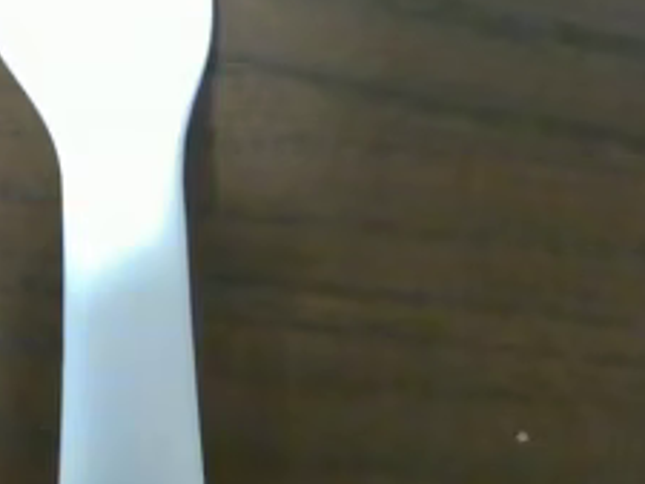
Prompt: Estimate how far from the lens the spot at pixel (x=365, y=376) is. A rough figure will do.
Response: 4 inches

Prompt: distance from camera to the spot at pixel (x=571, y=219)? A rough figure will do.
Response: 4 inches

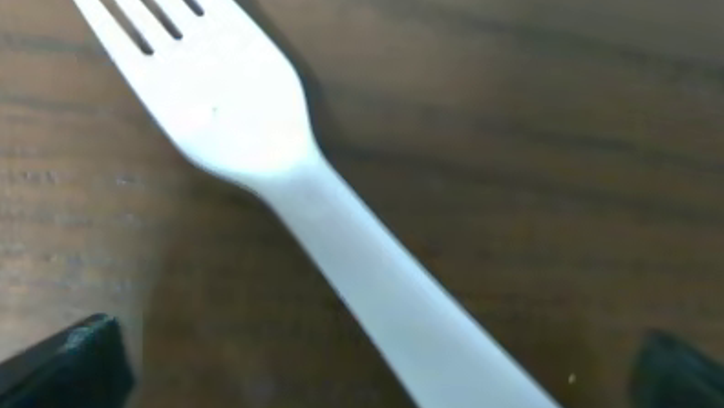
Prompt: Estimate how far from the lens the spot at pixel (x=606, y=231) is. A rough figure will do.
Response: 4 inches

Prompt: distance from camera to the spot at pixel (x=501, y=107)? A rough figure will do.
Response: 5 inches

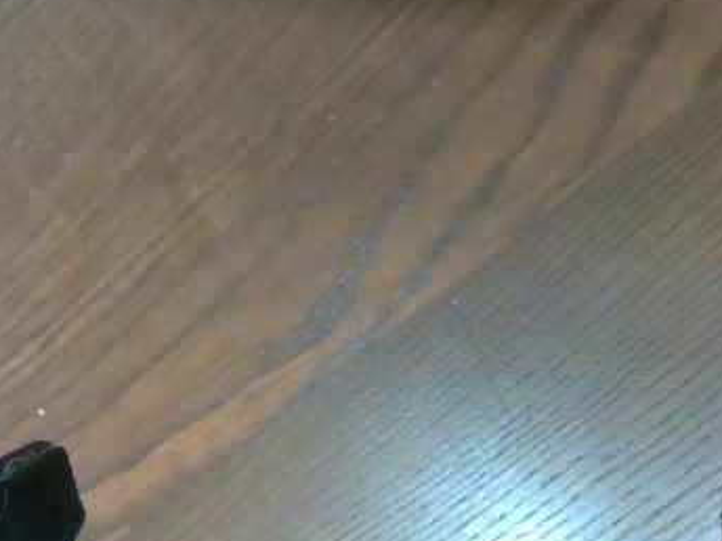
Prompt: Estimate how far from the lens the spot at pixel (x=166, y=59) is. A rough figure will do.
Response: 10 inches

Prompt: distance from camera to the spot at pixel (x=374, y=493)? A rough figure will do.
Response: 10 inches

